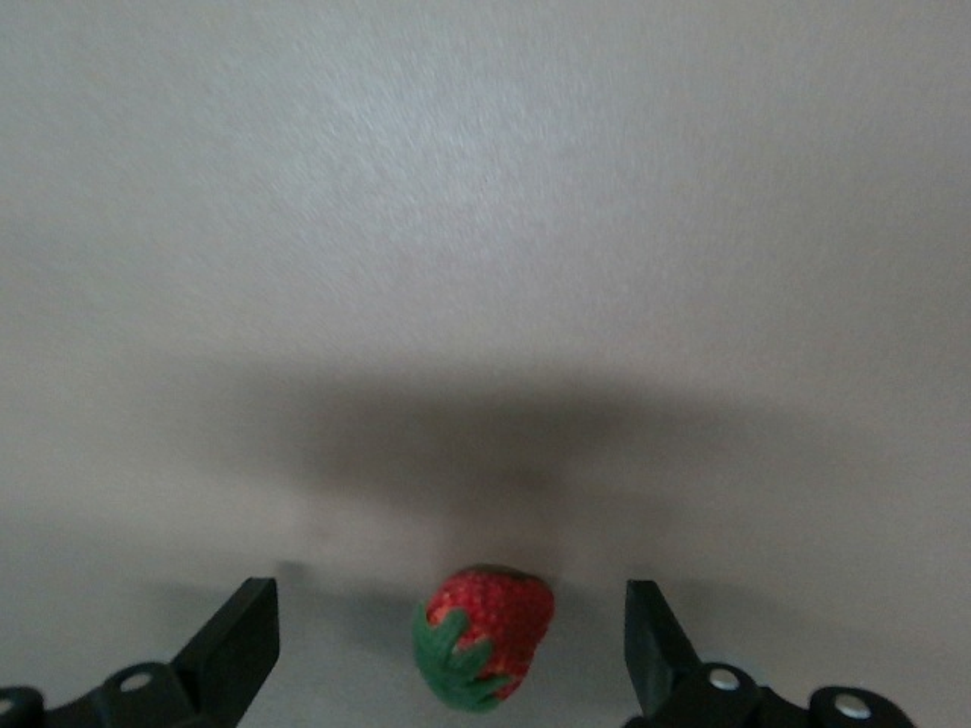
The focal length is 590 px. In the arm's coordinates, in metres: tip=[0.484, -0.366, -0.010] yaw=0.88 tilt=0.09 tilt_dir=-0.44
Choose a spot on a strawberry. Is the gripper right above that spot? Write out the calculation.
Strawberry: at (480, 630)
Going straight down, the gripper lands at: (453, 592)
Error right in the image ~ 0.008 m
Error up in the image ~ 0.005 m, ignoring height (the point only appears below the landing spot because of the viewpoint)
Image right, in the arm's axes = (cos(yaw), sin(yaw)) = (cos(0.88), sin(0.88)) = (0.637, 0.771)
Image up, in the arm's axes = (-sin(yaw), cos(yaw)) = (-0.771, 0.637)
Move = error right * image right + error up * image up = 0.008 * (0.637, 0.771) + 0.005 * (-0.771, 0.637) = (0.001, 0.009) m
Goal = tip + move = (0.484, -0.366) + (0.001, 0.009) = (0.485, -0.357) m
Distance to move = sqrt(0.001**2 + 0.009**2) = 0.009 m
Lined up (within 0.02 m)? 0.009 < 0.02, so yes
